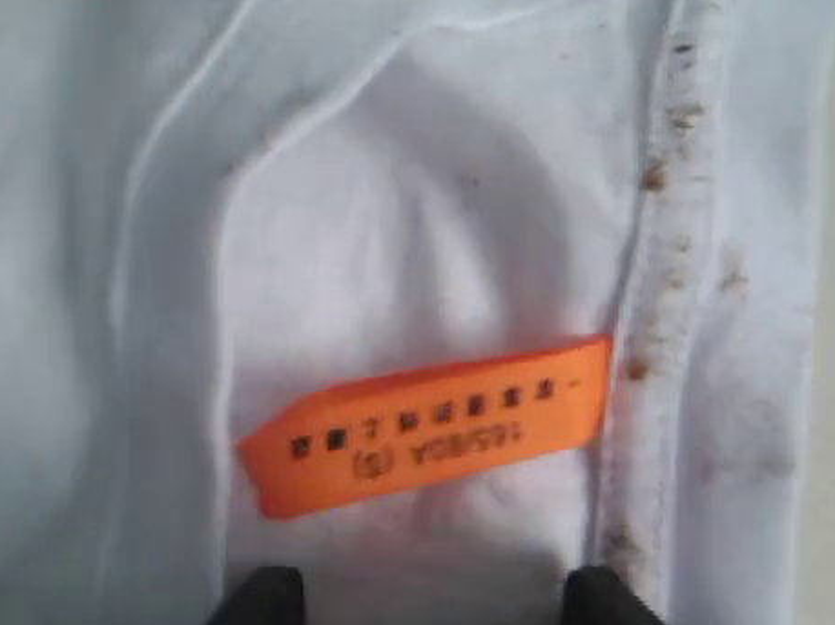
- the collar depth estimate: 123 millimetres
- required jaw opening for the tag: 15 millimetres
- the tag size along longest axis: 50 millimetres
